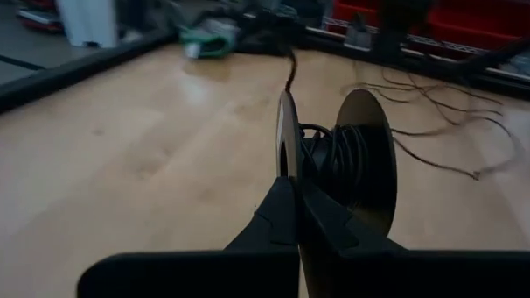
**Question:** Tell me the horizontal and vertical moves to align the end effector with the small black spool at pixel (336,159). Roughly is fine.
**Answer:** 0.02m right, 0.00m up

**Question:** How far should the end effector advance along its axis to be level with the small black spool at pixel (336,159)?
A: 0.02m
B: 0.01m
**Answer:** A: 0.02m

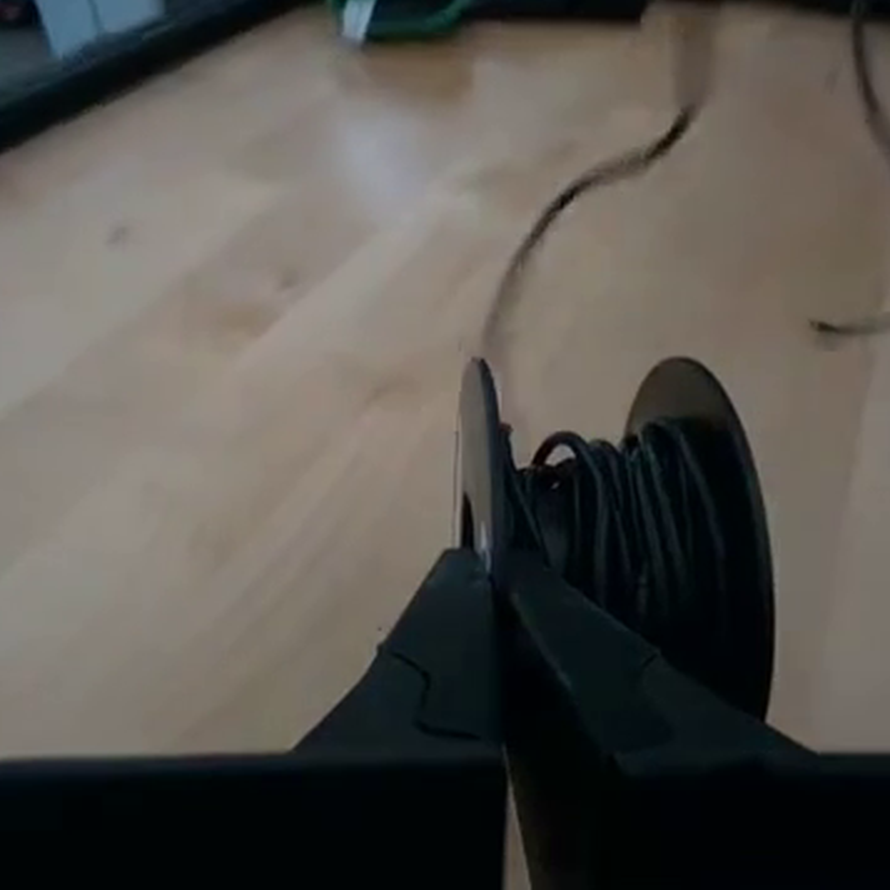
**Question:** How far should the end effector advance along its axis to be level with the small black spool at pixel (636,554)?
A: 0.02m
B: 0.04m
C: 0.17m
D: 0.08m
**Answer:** A: 0.02m

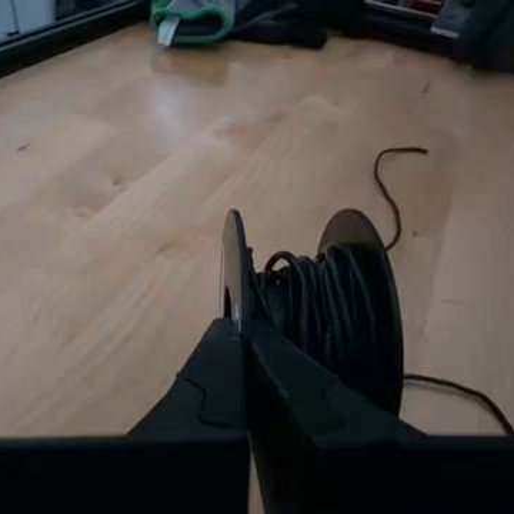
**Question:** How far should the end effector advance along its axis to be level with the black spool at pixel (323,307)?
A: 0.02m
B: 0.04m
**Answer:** A: 0.02m

